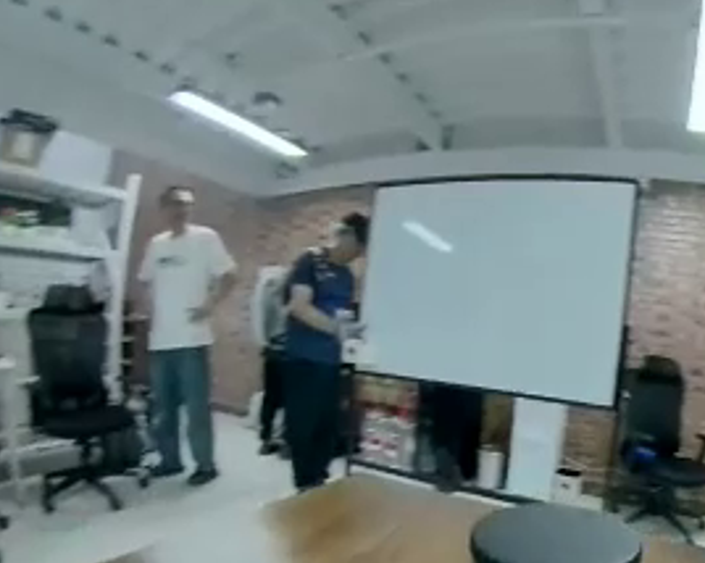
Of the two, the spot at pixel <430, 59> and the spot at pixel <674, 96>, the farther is the spot at pixel <430, 59>.
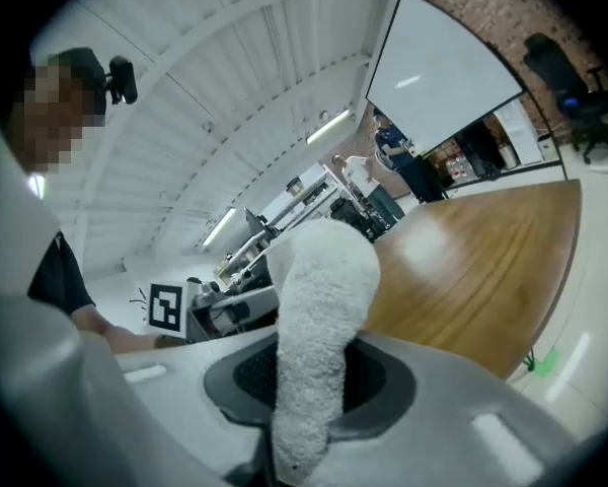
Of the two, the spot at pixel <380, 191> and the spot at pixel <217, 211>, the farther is the spot at pixel <217, 211>.
